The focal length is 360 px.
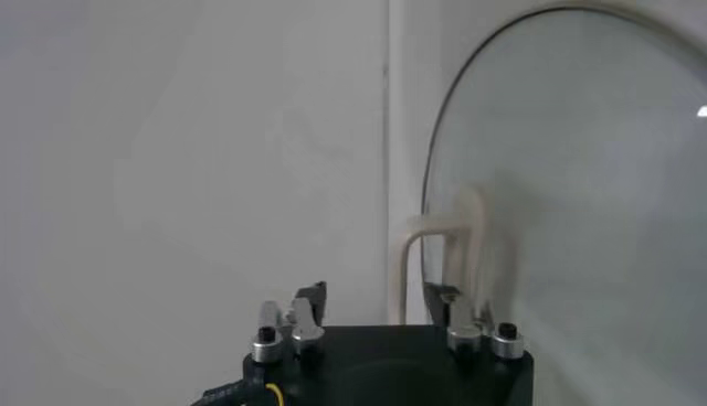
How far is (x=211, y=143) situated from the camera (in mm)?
470

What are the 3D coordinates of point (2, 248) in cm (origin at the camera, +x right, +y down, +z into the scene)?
(-46.2, 5.5, 46.9)

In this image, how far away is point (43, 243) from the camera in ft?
1.554

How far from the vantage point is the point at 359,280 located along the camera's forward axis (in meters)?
0.549

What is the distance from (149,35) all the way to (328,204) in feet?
0.987

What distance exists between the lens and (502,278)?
24.8 cm

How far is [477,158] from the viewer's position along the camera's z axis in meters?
0.250

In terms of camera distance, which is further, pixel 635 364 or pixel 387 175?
pixel 387 175

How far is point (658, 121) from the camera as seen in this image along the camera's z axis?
0.121 meters

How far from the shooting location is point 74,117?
0.440 meters

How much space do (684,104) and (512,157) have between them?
0.095m

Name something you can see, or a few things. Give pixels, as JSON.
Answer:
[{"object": "cream bar handle", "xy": [476, 234]}]

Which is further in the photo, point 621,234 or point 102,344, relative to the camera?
point 102,344

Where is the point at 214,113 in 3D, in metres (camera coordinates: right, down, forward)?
(-0.181, -0.119, 0.461)

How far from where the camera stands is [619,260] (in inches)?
5.50

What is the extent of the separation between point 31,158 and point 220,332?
13.08 inches

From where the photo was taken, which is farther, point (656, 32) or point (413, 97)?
point (413, 97)

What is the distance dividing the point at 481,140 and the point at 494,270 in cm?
9.1
